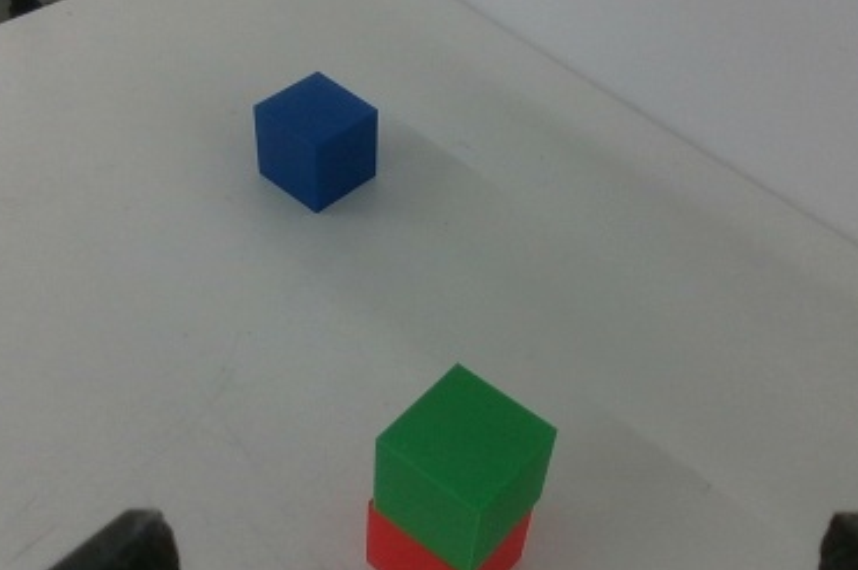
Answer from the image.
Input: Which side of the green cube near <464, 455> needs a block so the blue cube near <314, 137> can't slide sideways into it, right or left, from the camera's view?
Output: left
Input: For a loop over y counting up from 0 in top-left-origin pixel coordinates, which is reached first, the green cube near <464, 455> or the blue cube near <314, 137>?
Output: the blue cube
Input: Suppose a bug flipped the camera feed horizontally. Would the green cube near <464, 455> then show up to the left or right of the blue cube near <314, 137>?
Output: left
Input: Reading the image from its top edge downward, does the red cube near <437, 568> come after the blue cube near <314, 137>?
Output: yes
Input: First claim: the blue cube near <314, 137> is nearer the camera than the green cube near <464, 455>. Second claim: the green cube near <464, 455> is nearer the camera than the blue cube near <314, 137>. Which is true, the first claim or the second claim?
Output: the second claim
